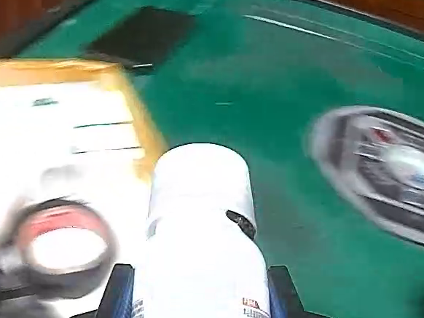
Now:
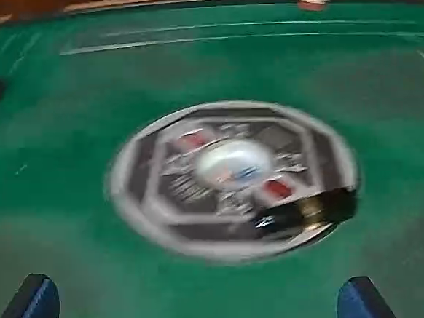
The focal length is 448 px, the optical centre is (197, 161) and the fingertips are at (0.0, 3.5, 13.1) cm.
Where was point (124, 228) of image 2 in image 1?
[325, 186]
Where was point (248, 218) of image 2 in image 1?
out of view
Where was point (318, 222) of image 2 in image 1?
out of view
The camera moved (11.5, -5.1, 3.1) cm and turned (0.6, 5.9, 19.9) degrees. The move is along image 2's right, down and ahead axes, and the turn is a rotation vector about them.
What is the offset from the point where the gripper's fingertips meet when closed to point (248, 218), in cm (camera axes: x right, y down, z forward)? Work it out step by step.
In image 1: out of view, so can't triangulate
Estimated depth ≈ 30.2 cm
Right of the camera = (x - centre x) × depth / focal length = (248 - 197) × 30.2 / 448 = 3.4 cm
Down from the camera = (y - centre y) × depth / focal length = (218 - 161) × 30.2 / 448 = 3.8 cm
Offset = (right, down, depth) - fingertips = (3.4, 3.8, 30.2) - (0.0, 3.5, 13.1) = (3.4, 0.3, 17.1) cm
Would closing now pinch that exact spot? no
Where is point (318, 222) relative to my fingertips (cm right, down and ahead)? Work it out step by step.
In image 1: out of view, so can't triangulate
Estimated depth ≈ 28.6 cm
Right of the camera ≈ 8.0 cm
Down from the camera ≈ 4.0 cm
Offset = (right, down, depth) - fingertips = (8.0, 4.0, 28.6) - (0.0, 3.5, 13.1) = (8.0, 0.5, 15.5) cm
Would closing now pinch that exact spot? no
